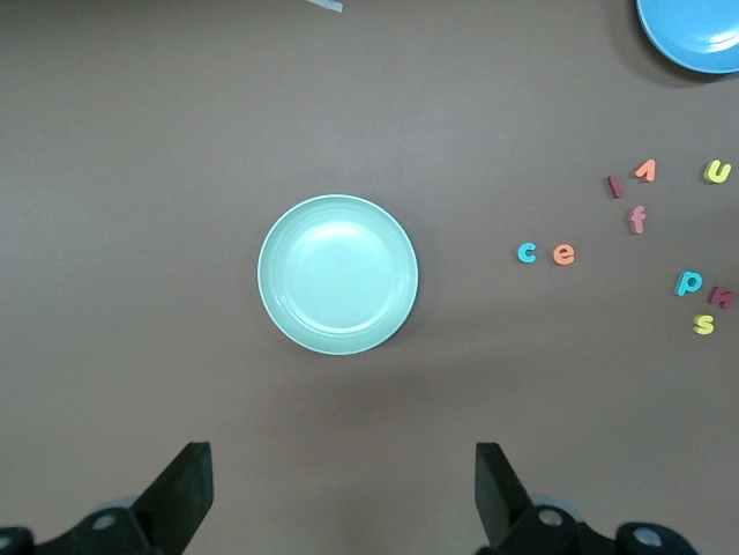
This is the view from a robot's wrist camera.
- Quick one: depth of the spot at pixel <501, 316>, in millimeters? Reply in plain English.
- Judging by eye, the spot at pixel <501, 316> is 571 millimeters from the camera.
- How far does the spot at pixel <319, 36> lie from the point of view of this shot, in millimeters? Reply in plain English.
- The image puts the spot at pixel <319, 36> at a depth of 536 millimeters.
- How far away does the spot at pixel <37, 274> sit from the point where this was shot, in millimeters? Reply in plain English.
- The z-distance from the camera to the spot at pixel <37, 274> is 589 millimeters.
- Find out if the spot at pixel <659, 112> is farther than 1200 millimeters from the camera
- no
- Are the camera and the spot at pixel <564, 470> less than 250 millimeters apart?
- no
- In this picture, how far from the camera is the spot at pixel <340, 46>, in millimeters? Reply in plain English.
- Measured from the camera, the spot at pixel <340, 46> is 537 millimeters away.
